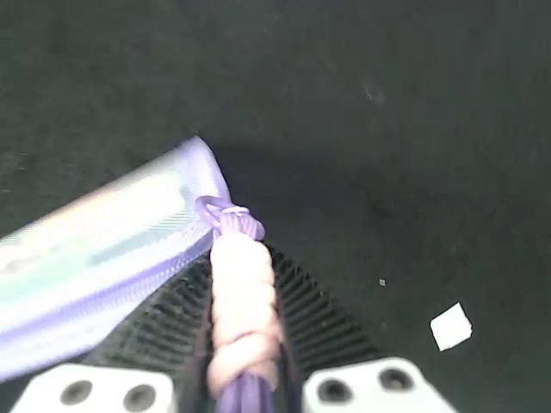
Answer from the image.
From the image, the width of the small white scrap is estimated at 1.0 in.
